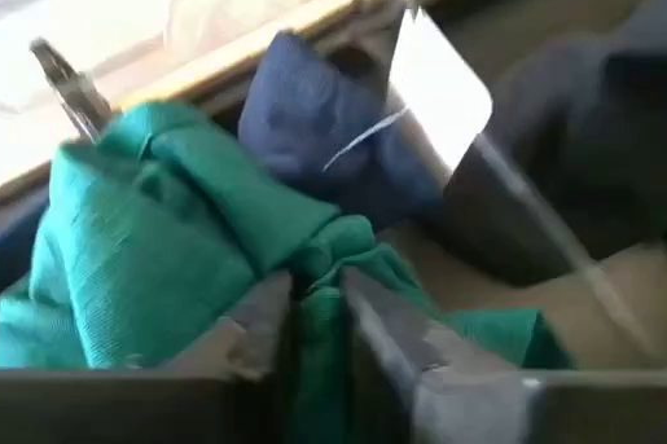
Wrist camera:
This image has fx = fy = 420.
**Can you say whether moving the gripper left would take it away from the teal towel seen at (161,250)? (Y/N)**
N.

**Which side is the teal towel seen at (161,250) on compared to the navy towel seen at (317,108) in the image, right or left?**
Left.

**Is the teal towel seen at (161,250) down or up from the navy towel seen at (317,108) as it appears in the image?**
Down.

